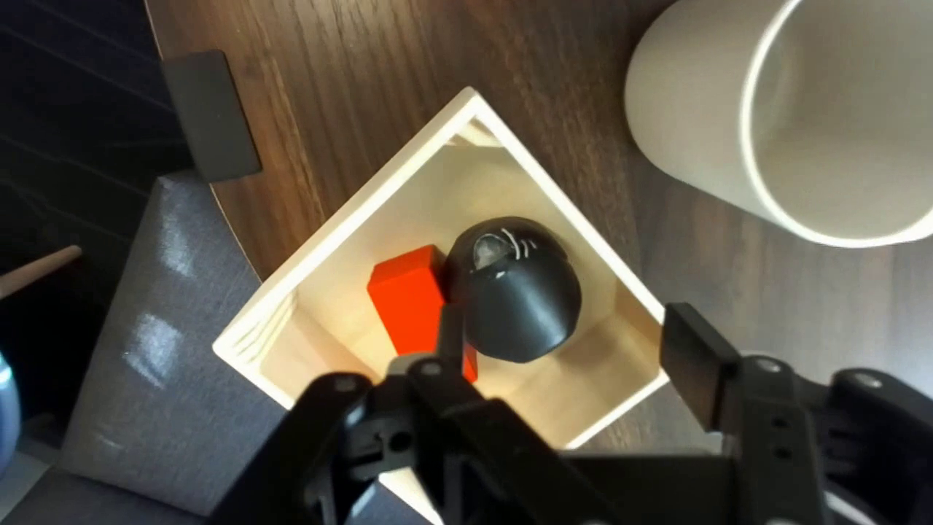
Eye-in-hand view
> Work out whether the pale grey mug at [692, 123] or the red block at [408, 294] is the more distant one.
The red block.
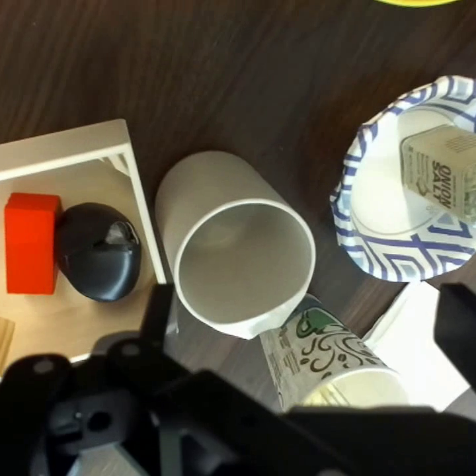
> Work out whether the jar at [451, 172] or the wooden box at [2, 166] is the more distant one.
The jar.
